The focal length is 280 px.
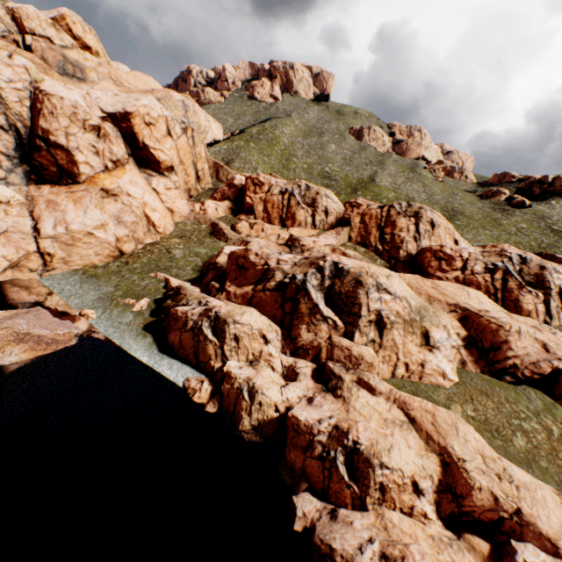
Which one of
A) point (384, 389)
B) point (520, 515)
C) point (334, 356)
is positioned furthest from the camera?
point (334, 356)

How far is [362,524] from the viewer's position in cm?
1284

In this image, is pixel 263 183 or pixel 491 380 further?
pixel 263 183

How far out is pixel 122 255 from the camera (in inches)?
1254

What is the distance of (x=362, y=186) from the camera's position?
66250 mm

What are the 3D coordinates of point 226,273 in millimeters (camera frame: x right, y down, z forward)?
(-5183, -716, 26969)

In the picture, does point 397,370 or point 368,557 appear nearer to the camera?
point 368,557

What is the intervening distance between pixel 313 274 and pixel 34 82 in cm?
4033

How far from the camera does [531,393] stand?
21.7 metres

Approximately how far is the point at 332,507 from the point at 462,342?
17653 mm

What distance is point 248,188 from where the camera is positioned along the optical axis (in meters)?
47.9

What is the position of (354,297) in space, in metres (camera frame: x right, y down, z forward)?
(5.63, 1.25, 21.56)

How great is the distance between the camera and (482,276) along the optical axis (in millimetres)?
32438

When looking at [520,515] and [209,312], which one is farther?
[209,312]

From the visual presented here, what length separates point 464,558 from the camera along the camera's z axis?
12.4 metres

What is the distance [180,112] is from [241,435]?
47091 mm

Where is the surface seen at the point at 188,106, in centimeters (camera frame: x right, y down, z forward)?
(-1549, -2914, 4697)

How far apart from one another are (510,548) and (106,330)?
89.7ft

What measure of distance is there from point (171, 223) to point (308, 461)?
35.1 metres

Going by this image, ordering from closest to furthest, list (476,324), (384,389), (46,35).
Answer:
(384,389)
(476,324)
(46,35)

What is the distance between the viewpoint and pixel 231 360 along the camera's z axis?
795 inches

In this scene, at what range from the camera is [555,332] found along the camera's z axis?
81.6 feet

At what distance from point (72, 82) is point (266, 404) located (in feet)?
158
